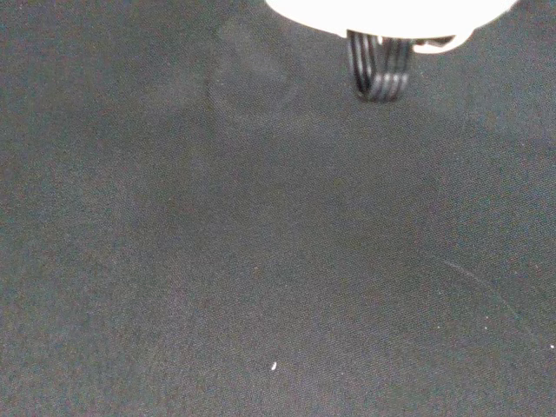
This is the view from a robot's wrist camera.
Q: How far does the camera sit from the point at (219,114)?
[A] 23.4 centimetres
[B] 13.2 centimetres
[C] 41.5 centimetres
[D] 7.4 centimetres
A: A
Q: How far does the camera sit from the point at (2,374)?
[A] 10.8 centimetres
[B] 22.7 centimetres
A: B
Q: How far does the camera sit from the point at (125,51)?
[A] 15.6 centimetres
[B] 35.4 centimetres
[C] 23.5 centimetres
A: C
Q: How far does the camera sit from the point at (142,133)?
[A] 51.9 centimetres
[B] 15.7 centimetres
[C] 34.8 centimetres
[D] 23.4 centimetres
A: D
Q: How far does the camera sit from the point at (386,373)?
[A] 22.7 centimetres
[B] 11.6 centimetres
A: A
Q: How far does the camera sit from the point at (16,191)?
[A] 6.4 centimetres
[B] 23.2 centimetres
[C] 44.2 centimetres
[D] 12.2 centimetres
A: B
